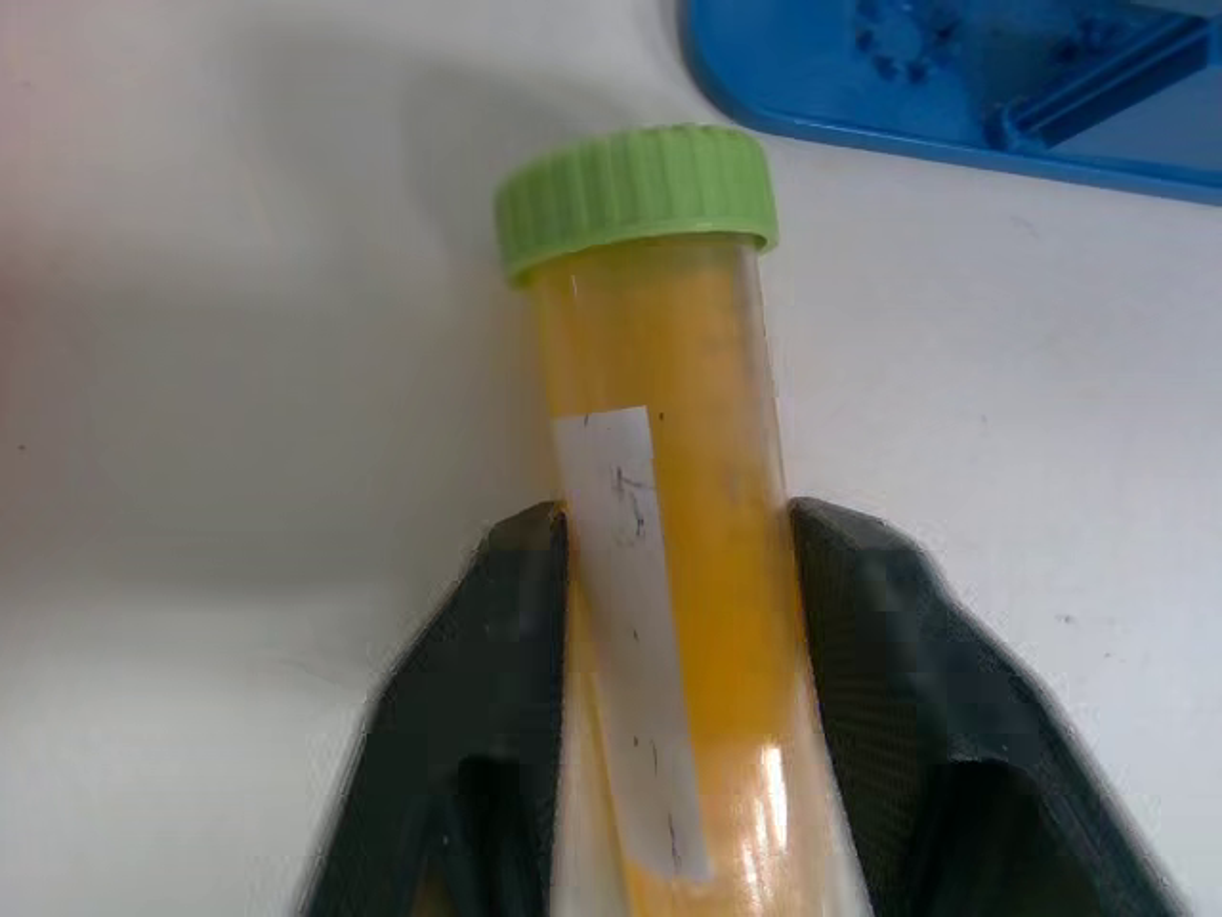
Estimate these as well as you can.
Give me a length estimate for the thin white label near (604, 447).
~0.062 m.
From where this photo was taken, how far away is the thin white label near (604, 447)?
~0.094 m.
